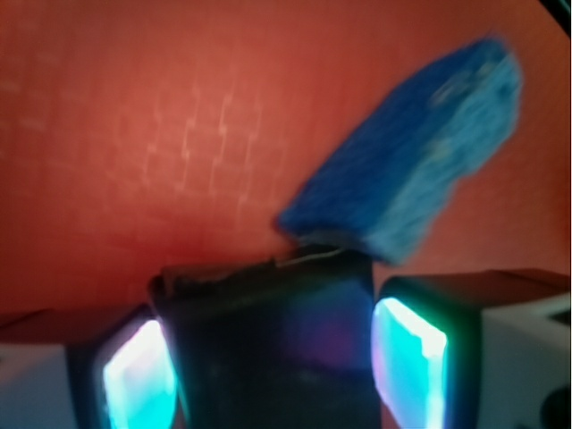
From where the picture was taken, the spot at 111,265 is about 0.079 metres away.
The spot at 513,257 and the spot at 27,150 sit about 0.169 metres from each other.
The camera is separated from the spot at 72,109 by 0.075 metres.
Looking through the camera, the spot at 253,27 is about 0.085 metres away.
The spot at 408,68 lies at roughly 0.098 metres from the camera.
Of the spot at 361,41 and the spot at 27,150, the more remote from the camera is the spot at 361,41.
